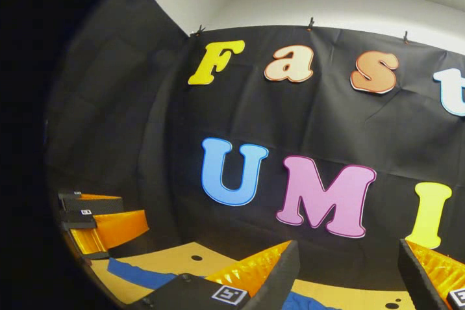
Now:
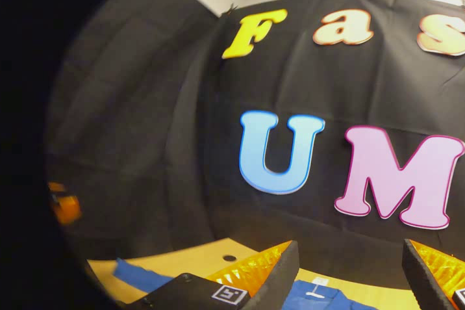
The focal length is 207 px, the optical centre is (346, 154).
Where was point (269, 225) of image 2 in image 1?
[226, 230]
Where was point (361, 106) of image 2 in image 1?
[296, 139]
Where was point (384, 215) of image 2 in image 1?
[314, 225]
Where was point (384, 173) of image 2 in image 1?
[313, 193]
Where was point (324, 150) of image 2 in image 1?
[267, 173]
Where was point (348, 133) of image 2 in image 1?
[285, 161]
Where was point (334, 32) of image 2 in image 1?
[282, 69]
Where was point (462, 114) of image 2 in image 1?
[378, 146]
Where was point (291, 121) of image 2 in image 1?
[242, 148]
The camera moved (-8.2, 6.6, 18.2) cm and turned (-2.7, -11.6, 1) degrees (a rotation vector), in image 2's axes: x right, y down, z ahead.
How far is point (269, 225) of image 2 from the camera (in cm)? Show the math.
Match in image 1: (226, 230)
Lens distortion: too large to triangulate
Depth by eye ≈ 69.8 cm
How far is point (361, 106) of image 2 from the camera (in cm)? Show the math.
Match in image 1: (296, 139)
Lens distortion: too large to triangulate
Depth by eye ≈ 64.1 cm
